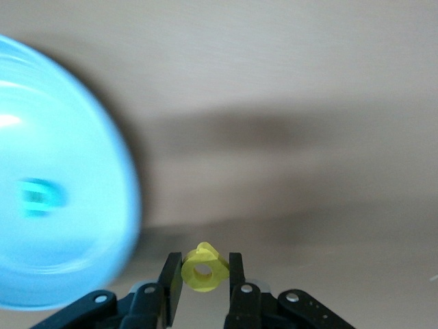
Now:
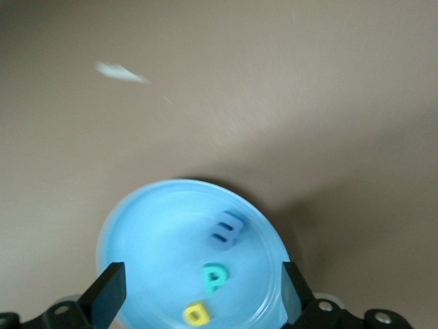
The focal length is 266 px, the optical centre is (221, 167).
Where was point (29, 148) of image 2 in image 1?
out of view
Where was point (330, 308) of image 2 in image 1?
on the gripper
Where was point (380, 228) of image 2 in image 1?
[262, 192]
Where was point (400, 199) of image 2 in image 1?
[296, 163]
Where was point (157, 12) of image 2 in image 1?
out of view
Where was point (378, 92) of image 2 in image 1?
[319, 10]
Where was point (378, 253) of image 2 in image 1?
[250, 219]
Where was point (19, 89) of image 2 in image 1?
out of view
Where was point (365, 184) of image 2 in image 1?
[262, 132]
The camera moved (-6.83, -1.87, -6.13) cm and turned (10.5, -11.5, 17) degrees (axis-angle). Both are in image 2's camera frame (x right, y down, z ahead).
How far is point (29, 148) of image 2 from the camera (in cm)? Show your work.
Same point in image 1: out of view, so can't triangulate
Estimated depth ≈ 30.1 cm
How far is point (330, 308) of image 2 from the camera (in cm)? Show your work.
Same point in image 1: it moves with the camera, so can't triangulate
Estimated depth ≈ 10.2 cm
